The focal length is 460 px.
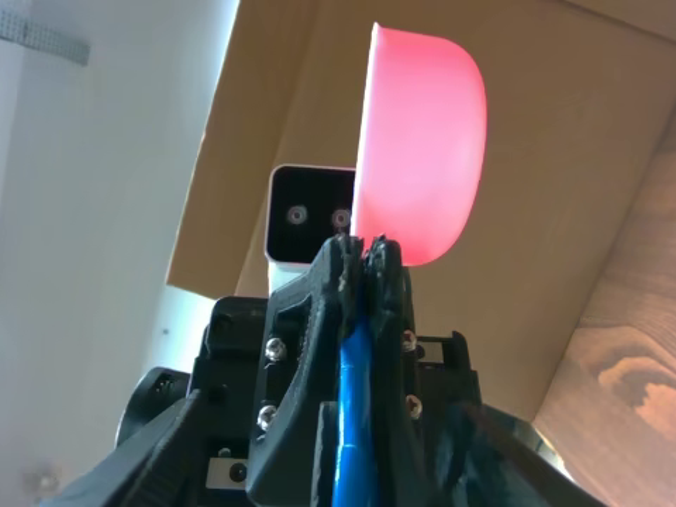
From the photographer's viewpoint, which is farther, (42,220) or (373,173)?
(42,220)

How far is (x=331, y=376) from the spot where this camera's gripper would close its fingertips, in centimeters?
1.2

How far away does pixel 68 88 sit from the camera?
200.4cm

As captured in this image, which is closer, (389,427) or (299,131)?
(389,427)

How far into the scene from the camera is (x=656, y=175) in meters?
0.74

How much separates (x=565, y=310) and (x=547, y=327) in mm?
43

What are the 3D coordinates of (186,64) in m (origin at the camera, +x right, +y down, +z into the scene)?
(-0.660, -0.827, 1.969)

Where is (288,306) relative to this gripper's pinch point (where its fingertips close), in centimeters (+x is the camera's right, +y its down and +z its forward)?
(-1.2, -2.0, 3.7)

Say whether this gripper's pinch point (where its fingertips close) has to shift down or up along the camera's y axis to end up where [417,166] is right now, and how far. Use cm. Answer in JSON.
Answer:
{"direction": "up", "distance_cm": 5.5}

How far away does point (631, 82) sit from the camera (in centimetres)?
74.1

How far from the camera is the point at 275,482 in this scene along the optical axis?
0.350ft

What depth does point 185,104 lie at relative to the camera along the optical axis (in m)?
2.01

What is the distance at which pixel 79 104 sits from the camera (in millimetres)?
2019

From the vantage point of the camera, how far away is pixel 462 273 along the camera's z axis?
0.81 metres

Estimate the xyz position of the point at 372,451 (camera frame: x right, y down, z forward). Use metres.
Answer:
(0.006, 0.034, 0.077)

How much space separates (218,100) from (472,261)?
543 mm

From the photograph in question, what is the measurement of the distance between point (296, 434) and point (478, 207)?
747mm

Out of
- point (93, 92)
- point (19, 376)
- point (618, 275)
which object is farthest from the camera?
point (19, 376)

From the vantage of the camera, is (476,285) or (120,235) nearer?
(476,285)

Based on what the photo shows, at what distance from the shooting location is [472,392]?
16.1 cm

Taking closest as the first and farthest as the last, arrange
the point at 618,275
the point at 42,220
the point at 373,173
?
the point at 373,173
the point at 618,275
the point at 42,220

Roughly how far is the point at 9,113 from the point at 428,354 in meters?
2.44

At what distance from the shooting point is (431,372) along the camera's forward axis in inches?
6.57

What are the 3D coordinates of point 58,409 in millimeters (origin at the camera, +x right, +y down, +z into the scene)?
(-1496, 834, 2393)

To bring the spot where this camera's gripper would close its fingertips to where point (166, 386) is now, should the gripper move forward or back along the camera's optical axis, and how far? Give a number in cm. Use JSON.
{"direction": "forward", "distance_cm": 12.7}

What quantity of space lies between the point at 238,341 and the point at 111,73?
2.23 metres

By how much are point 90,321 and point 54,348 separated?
266 mm
